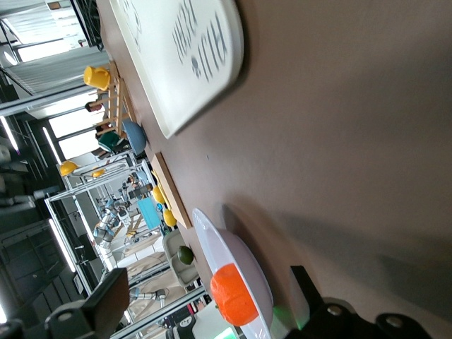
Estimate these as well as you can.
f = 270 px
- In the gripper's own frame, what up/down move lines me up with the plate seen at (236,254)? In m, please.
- down: 0.045 m
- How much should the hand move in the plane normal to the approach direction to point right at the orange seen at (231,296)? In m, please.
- right: 0.016 m, down: 0.106 m
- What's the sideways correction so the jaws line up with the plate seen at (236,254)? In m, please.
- right: 0.021 m
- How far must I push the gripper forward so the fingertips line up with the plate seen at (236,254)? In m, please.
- 0.124 m
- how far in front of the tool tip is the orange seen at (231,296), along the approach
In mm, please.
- 145 mm
